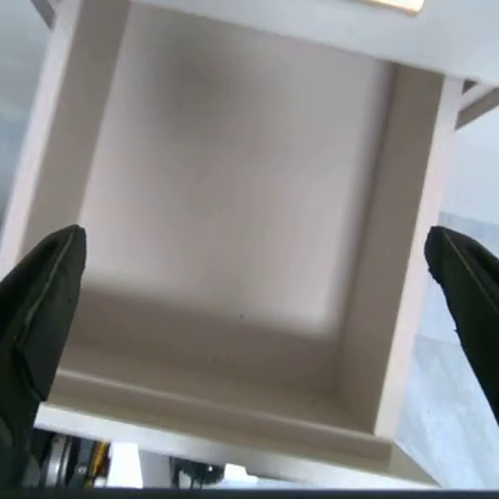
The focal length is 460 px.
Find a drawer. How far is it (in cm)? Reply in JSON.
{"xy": [237, 147], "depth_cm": 47.6}
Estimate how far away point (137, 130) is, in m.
0.47
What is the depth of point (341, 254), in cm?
47.5
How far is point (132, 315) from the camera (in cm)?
48.3
